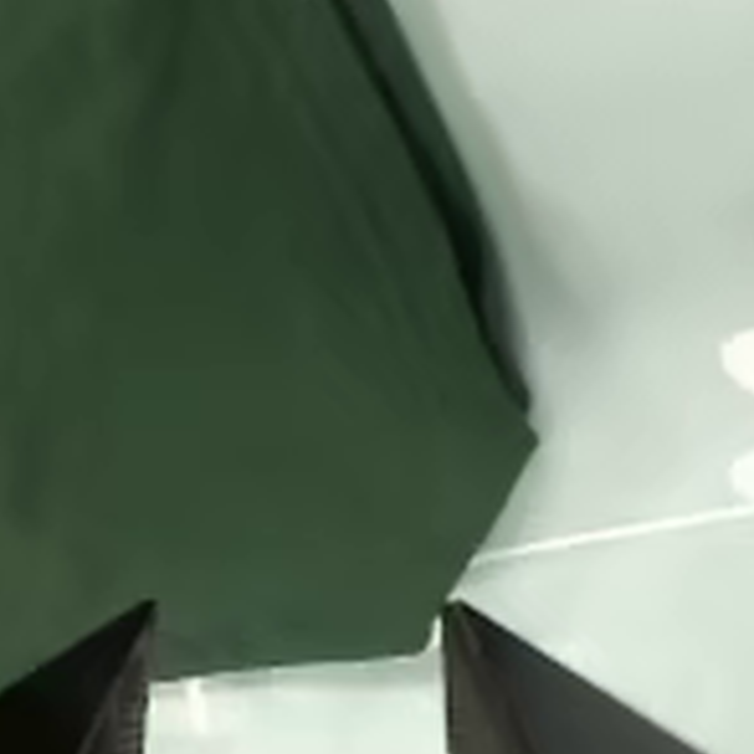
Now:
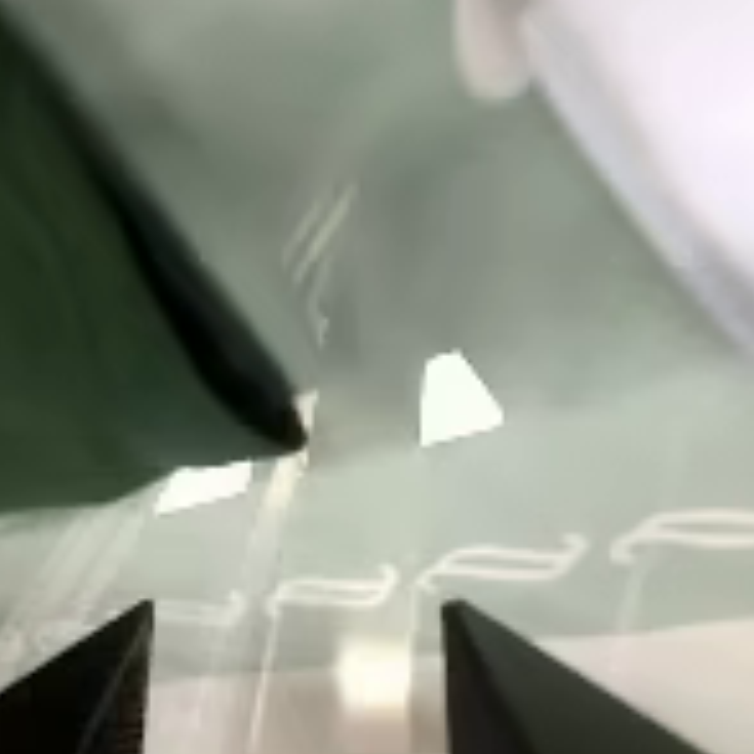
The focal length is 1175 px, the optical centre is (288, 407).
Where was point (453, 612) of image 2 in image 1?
on the gripper
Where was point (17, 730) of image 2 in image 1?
on the gripper
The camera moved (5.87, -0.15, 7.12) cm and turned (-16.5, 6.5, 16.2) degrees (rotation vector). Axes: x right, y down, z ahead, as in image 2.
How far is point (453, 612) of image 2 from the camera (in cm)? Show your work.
Match in image 1: it moves with the camera, so can't triangulate
Estimated depth ~ 19.1 cm
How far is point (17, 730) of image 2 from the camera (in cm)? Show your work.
Match in image 1: it moves with the camera, so can't triangulate
Estimated depth ~ 14.0 cm
